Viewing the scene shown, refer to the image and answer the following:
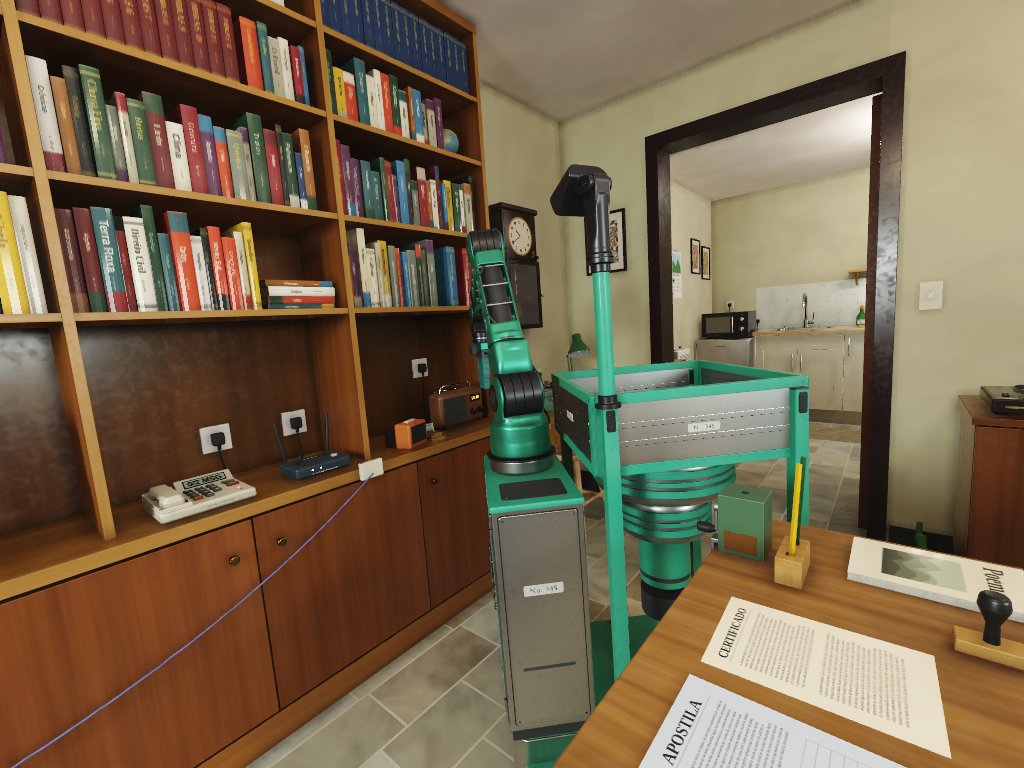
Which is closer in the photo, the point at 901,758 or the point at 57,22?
the point at 901,758

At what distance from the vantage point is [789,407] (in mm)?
943

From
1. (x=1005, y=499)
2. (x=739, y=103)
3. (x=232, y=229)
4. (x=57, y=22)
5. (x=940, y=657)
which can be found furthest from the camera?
(x=739, y=103)

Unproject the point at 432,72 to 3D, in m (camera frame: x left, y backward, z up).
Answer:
(0.308, -1.762, 1.206)

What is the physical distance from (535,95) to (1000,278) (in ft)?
7.374

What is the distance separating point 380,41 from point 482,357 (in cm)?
115.0

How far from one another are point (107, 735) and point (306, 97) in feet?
5.677

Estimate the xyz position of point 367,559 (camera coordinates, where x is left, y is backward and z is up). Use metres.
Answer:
(0.478, -1.504, -0.580)

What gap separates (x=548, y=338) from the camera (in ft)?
9.411

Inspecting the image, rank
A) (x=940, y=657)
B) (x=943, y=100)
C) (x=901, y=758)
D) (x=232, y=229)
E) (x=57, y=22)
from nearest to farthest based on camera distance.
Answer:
1. (x=901, y=758)
2. (x=940, y=657)
3. (x=57, y=22)
4. (x=232, y=229)
5. (x=943, y=100)

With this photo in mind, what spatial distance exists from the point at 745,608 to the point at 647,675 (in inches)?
7.63

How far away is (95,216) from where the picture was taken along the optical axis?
3.402ft

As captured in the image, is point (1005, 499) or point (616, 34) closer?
point (1005, 499)

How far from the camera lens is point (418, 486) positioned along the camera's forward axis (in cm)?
165.7

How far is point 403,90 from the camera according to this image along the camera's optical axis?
1694 millimetres

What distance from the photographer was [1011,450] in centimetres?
147.2

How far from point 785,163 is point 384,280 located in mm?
4040

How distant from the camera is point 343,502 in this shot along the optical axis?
1.431m

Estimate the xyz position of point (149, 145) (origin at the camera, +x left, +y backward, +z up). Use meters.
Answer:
(0.882, -1.107, 0.580)

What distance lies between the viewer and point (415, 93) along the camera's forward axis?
1701 mm

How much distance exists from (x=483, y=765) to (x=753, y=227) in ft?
17.667

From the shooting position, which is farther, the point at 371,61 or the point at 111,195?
the point at 371,61

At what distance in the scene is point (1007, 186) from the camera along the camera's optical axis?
1710 mm
